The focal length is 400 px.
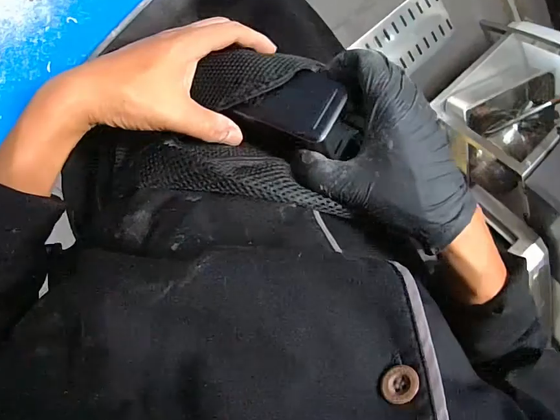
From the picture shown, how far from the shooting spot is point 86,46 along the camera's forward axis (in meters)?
0.294

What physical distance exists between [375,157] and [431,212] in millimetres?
50

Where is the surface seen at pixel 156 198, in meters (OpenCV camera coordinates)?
(-0.084, -0.008, 0.263)

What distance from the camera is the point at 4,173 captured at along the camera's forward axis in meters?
0.215

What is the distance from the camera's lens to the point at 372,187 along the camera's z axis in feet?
0.817

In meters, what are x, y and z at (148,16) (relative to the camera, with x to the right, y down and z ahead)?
(-0.349, -0.558, 0.996)

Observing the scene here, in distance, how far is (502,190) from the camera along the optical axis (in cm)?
117.6

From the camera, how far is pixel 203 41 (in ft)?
0.849

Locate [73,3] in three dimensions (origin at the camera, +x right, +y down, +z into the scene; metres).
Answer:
(-0.161, -0.177, 0.267)

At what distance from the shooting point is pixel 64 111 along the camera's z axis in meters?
0.220

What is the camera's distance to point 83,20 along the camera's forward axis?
28.0 cm

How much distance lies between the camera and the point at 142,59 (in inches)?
9.30

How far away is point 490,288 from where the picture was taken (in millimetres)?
264
